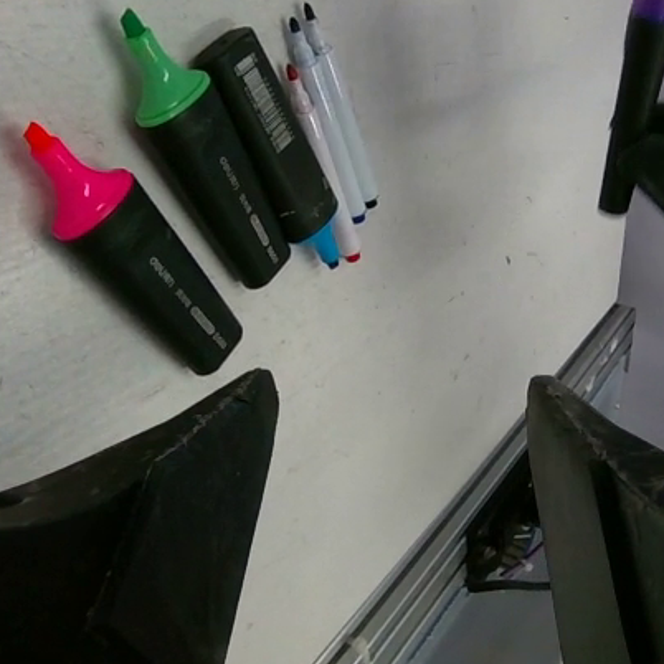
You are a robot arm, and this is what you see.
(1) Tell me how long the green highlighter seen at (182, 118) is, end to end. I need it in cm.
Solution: about 10 cm
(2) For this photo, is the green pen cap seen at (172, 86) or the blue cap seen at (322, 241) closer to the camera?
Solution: the green pen cap
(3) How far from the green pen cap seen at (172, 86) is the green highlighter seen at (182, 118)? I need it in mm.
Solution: about 9 mm
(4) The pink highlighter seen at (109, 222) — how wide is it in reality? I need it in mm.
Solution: about 25 mm
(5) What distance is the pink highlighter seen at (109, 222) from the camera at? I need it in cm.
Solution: about 17 cm
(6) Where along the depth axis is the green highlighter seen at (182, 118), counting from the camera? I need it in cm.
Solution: about 19 cm
